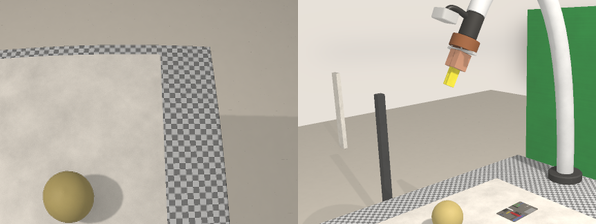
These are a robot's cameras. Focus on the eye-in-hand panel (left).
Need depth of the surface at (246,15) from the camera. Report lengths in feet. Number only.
5.7
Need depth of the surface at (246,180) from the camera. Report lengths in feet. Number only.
4.3
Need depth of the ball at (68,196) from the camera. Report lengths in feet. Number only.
1.2
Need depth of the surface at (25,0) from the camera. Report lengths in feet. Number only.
5.7
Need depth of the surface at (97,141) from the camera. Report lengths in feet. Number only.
1.5
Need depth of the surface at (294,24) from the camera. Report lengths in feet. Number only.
5.8
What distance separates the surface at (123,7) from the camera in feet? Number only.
5.6
